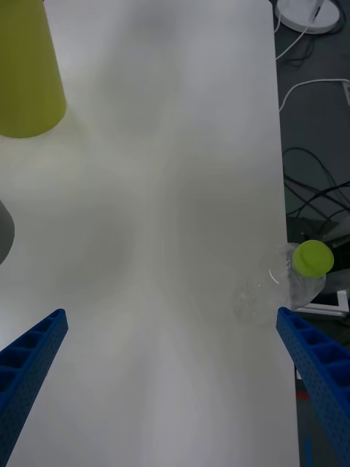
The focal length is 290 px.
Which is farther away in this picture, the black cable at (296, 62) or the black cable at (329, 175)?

The black cable at (296, 62)

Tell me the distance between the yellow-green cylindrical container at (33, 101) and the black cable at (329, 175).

~144.6 cm

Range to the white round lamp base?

~201.8 cm

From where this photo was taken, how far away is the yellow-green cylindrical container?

~48.6 cm

